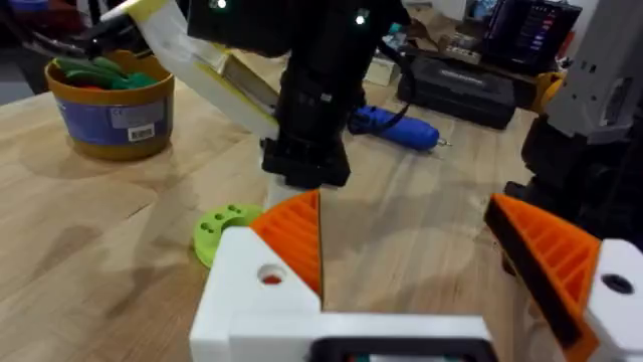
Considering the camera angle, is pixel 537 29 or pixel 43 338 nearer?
pixel 43 338

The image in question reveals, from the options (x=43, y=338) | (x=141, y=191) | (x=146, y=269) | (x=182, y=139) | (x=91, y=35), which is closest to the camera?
(x=91, y=35)

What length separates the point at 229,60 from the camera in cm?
27.5

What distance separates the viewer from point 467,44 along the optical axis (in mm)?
1311

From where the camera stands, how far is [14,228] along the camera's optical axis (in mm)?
349

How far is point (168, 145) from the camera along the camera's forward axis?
0.51 m

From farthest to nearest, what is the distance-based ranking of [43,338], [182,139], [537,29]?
[537,29]
[182,139]
[43,338]

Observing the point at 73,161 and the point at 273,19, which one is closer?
the point at 273,19

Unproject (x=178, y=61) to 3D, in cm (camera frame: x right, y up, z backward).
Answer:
(-8.9, 7.8, -23.2)

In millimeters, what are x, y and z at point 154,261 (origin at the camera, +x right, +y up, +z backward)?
(-154, -72, -343)

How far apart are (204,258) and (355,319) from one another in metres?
0.28

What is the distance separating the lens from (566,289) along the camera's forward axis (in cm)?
11.2

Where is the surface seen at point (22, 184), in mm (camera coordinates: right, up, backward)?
(-324, 0, -400)

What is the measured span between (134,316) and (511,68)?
1396mm

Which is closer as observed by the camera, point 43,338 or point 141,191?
point 43,338

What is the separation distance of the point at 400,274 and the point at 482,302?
84 mm

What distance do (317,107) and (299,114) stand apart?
0.047 ft

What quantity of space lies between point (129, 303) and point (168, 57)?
0.20 m

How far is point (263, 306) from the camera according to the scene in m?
0.10

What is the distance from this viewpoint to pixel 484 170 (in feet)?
1.93

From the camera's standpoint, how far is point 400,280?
372 millimetres

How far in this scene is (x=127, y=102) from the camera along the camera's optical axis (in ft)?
1.34

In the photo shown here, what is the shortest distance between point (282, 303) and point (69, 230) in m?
0.35
